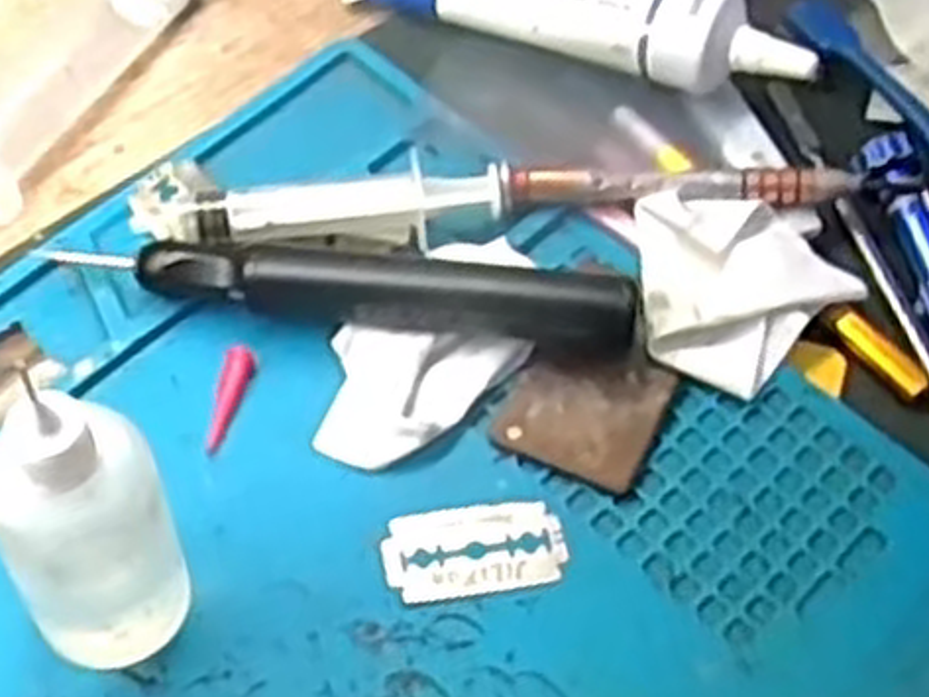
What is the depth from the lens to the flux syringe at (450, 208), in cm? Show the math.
Edges: (132, 194), (851, 194)
True span across the view ≈ 19.2 cm
Apparent span = 851 - 132 = 719 px
Focal length ≈ 1440 px
Distance from the camera = focal length × true span / apparent span = 1440 × 19.2 / 719 = 38.5 cm
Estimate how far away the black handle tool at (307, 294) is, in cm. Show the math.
Edges: (42, 255), (638, 329)
True span across the view ≈ 15.1 cm
Apparent span = √((638 - 42)² + (329 - 255)²) = 601 px
Distance from the camera = focal length × true span / apparent span = 1440 × 15.1 / 601 = 36.2 cm
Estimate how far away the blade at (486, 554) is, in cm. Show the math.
Edges: (381, 565), (565, 535)
True span across the view ≈ 4.4 cm
Apparent span = √((565 - 381)² + (565 - 535)²) = 186 px
Distance from the camera = focal length × true span / apparent span = 1440 × 4.4 / 186 = 34.1 cm
